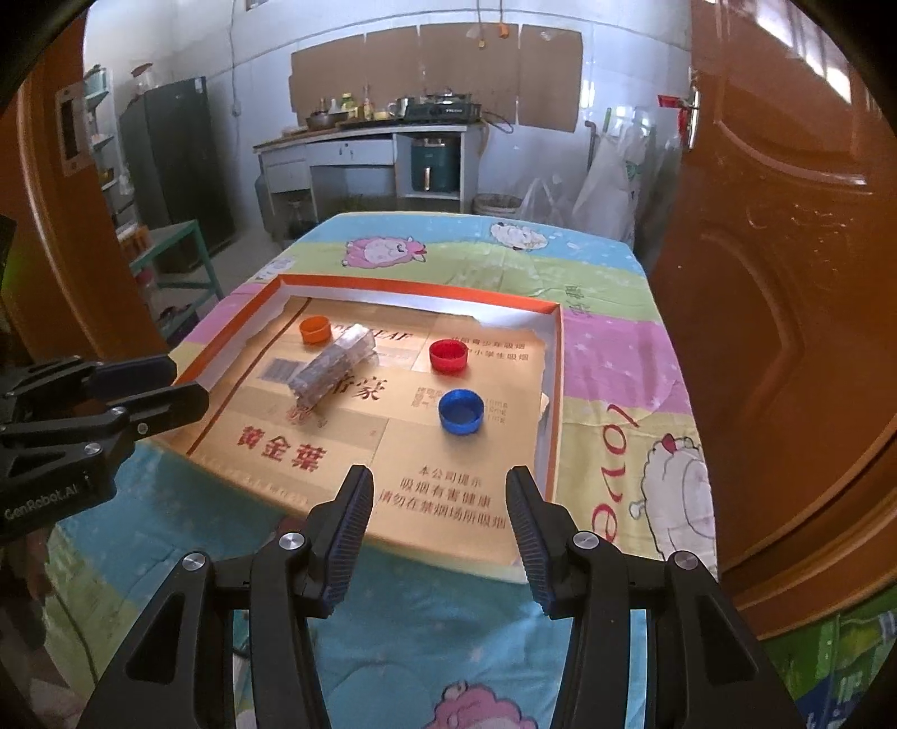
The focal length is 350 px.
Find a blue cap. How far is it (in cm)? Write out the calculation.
Position in the image: (460, 412)
Opposite edges: (461, 388), (461, 436)
Span in pixels = 436 - 388 = 48 px
Physical span ≈ 3.4 cm
Distance from the camera = focal length × physical span / span in pixels = 350 × 3.4 / 48 = 24.8 cm
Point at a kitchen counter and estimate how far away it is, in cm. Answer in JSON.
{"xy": [365, 151], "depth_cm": 136.4}
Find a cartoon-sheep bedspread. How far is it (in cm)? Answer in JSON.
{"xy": [616, 359], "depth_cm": 29.1}
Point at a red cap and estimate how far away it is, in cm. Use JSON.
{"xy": [448, 356], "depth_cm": 27.9}
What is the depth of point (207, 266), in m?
1.320
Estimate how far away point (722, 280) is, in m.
0.498
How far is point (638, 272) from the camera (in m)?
0.421
